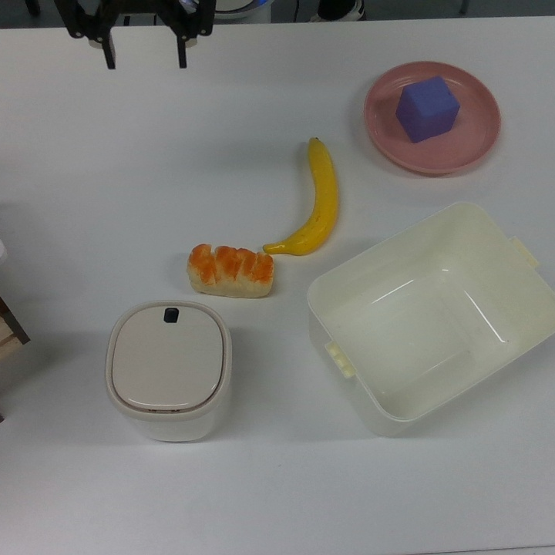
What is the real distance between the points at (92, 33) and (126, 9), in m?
0.043
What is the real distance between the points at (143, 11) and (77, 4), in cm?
6.3
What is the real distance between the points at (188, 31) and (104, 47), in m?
0.081
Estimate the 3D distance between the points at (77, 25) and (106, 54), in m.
0.044
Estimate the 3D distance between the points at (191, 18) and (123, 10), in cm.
6.4
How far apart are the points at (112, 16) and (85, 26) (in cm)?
3.7
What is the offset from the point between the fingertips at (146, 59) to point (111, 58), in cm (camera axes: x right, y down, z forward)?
-3.0, 0.4, -1.6
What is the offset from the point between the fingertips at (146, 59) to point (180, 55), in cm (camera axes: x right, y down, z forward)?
3.6, 0.1, -1.8
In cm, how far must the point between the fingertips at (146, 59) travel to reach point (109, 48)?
4.1
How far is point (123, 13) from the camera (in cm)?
60.4
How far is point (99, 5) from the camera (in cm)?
61.2
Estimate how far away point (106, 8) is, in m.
0.589
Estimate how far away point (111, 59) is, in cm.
65.8
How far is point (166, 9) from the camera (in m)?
0.596
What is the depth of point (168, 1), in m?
0.597
